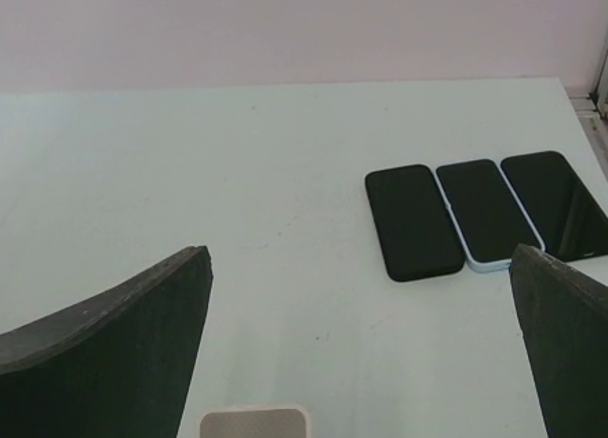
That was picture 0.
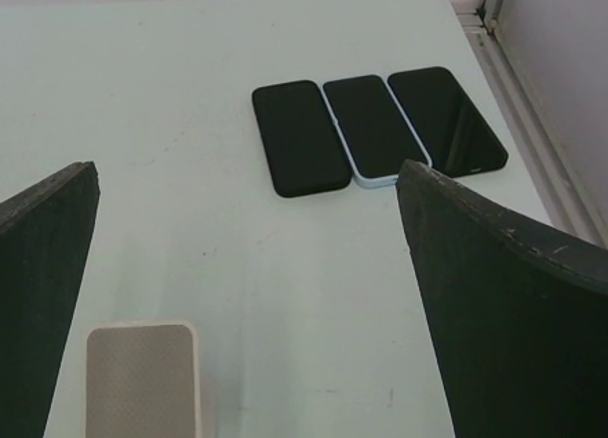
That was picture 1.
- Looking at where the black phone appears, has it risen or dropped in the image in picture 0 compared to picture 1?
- dropped
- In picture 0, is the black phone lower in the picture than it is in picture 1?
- yes
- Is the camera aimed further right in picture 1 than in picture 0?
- yes
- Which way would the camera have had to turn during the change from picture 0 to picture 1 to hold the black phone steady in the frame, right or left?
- left
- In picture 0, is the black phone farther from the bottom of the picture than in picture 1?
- no
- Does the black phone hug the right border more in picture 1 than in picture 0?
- no
